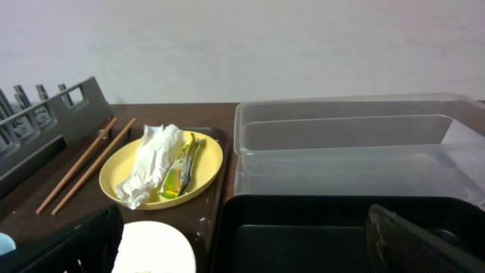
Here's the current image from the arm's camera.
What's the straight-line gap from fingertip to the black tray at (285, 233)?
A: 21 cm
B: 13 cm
A: 21 cm
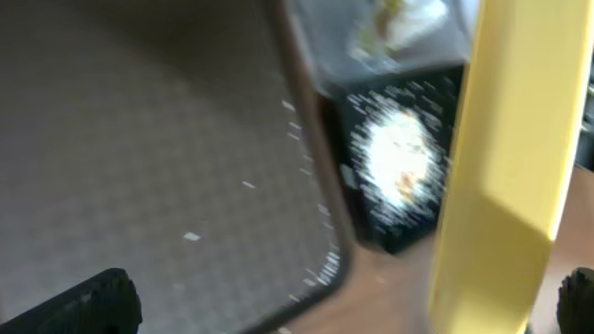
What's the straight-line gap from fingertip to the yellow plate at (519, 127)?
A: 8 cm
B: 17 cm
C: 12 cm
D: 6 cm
D: 6 cm
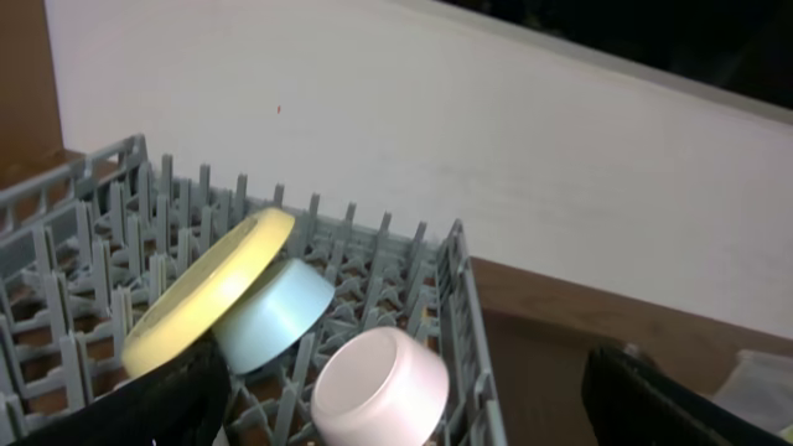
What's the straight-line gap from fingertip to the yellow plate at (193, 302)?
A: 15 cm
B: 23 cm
B: 23 cm
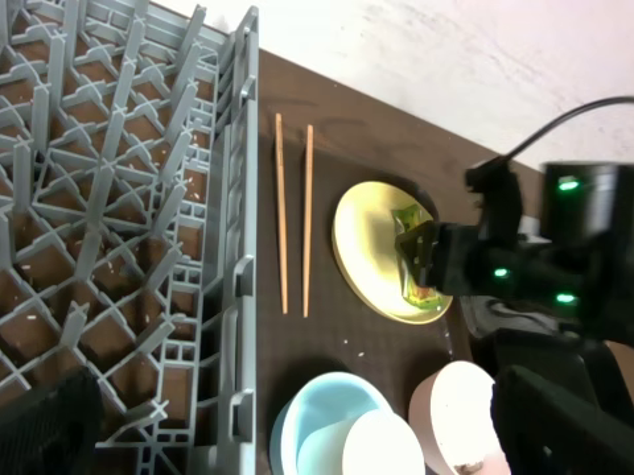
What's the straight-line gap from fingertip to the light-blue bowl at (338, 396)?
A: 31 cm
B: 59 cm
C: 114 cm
A: 31 cm
